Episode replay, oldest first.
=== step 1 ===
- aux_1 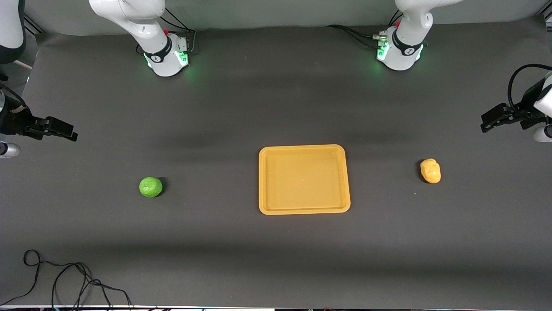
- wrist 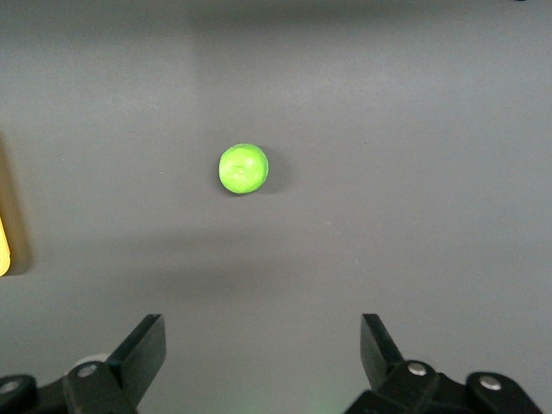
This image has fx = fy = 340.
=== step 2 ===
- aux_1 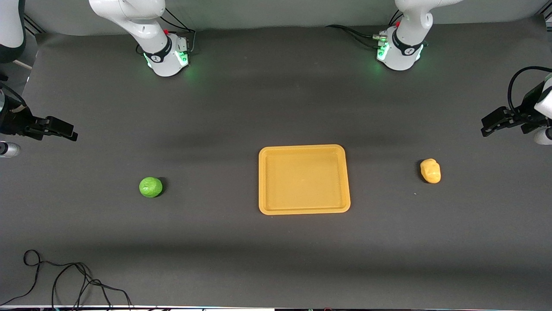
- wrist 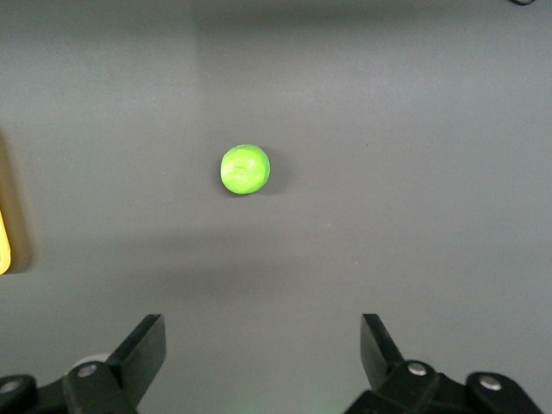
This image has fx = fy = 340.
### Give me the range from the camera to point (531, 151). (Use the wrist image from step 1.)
54.4 cm

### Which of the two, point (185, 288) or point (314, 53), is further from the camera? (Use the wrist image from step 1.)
point (185, 288)

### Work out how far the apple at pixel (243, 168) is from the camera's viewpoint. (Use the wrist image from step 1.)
48.1 cm

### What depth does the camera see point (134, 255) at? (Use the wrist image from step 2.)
58.7 cm

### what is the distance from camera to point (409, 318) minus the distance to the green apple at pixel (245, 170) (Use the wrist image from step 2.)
12.6 cm

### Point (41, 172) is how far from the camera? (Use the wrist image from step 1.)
55.6 cm

